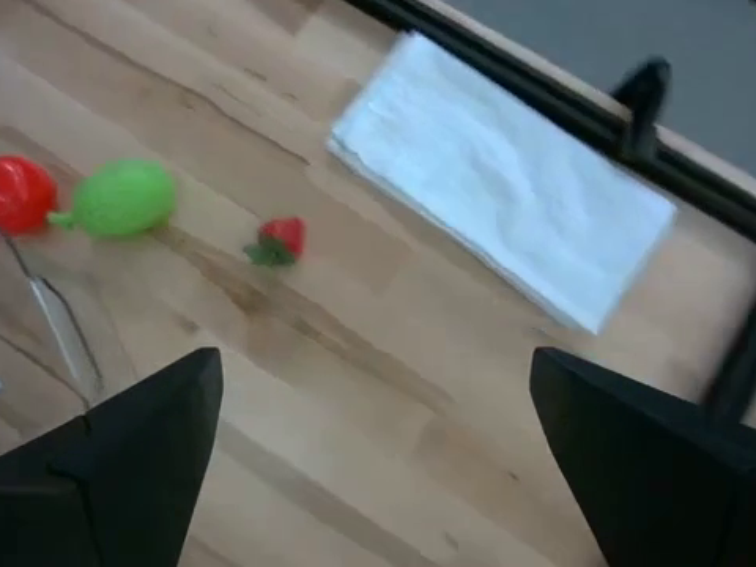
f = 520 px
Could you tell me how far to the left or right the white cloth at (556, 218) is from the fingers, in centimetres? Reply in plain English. The sideways correction needed to align the end effector with the white cloth at (556, 218) is 14.4 cm right.
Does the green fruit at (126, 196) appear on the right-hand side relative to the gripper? no
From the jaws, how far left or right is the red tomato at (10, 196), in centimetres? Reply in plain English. Taken left-right from the claw, the red tomato at (10, 196) is located 23.5 cm left.
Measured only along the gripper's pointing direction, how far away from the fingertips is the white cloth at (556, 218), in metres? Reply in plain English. For the fingertips to be even with the white cloth at (556, 218), the arm must advance 0.269 m.
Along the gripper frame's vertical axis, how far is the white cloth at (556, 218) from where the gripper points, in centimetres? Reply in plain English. For the arm to point straight at the white cloth at (556, 218), its up/down shift in the gripper frame is 3.1 cm down.
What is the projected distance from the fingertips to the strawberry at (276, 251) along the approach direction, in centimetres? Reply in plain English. The approach depth from the fingertips to the strawberry at (276, 251) is about 24.1 cm.
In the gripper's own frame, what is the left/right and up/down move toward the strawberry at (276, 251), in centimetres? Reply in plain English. Aligning the claw with the strawberry at (276, 251) in the gripper's frame takes 5.6 cm left and 4.8 cm down.
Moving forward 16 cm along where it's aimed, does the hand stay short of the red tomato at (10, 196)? yes
